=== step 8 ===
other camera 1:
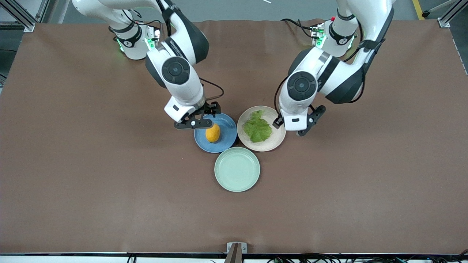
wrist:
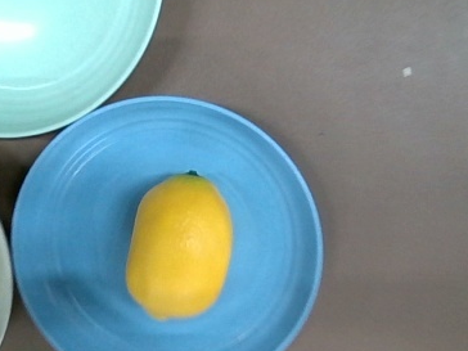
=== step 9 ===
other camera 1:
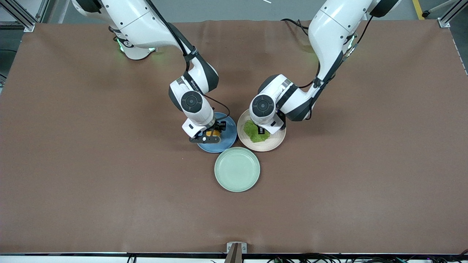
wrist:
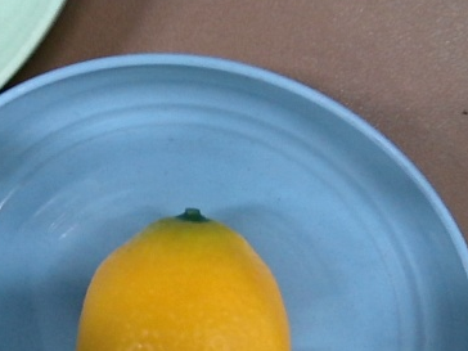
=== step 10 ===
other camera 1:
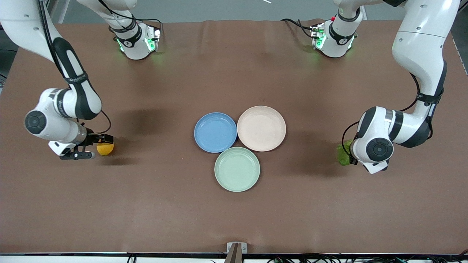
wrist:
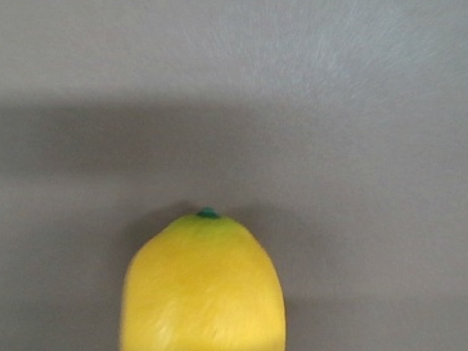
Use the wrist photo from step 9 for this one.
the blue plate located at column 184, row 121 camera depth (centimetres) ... 15.2
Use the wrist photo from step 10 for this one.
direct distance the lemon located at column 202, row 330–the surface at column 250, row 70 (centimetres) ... 10.0
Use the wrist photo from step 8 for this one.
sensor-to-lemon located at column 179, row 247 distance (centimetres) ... 27.7
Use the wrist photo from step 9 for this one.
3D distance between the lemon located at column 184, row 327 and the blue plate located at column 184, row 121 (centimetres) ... 6.3
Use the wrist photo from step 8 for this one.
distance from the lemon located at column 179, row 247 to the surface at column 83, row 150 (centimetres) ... 9.5
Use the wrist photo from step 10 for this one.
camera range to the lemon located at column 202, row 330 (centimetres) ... 15.1
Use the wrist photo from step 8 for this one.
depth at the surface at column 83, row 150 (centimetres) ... 31.6
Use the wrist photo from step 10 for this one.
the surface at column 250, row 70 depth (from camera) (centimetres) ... 19.4
